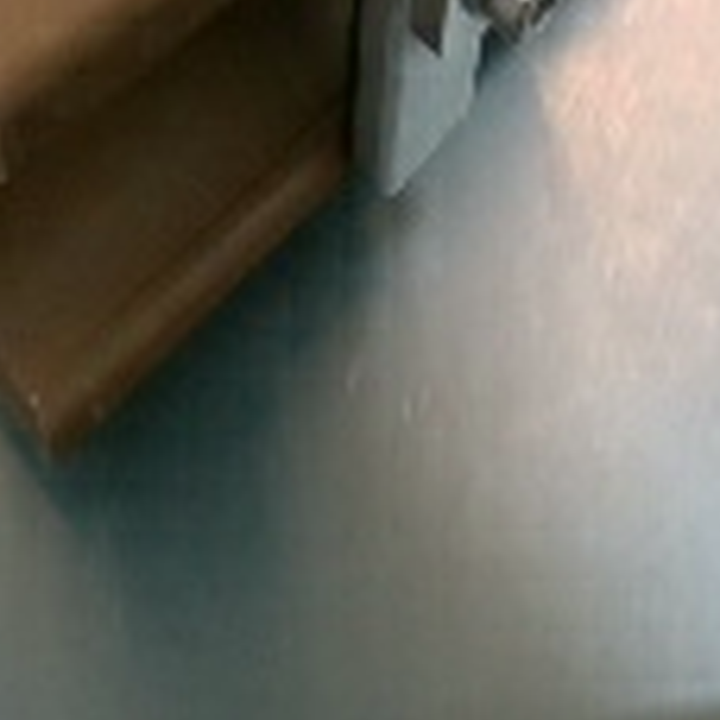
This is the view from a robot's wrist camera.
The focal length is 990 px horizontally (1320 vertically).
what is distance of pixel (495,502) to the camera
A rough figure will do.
14 cm

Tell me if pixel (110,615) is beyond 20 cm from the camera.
No

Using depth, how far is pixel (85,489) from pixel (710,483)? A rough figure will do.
9 cm

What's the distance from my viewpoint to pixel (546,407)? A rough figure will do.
15 cm

